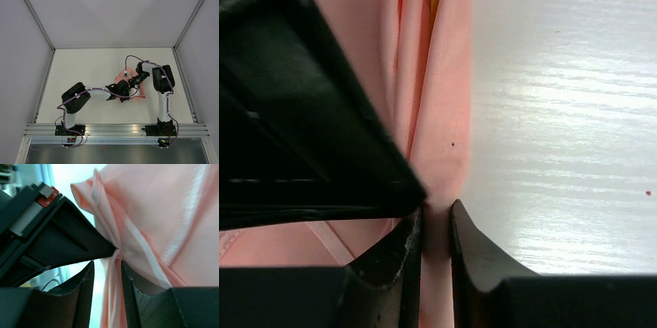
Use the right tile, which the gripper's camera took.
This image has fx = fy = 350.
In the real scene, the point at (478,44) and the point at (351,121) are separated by 7.7 cm, point to point.
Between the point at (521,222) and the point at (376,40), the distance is 10.1 cm.
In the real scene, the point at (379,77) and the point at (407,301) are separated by 10.2 cm, point to point.
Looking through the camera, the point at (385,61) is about 13.5 cm away.
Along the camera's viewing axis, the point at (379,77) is 15.0 cm out.
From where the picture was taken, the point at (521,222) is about 15.1 cm away.
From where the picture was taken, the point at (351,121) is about 9.3 cm away.
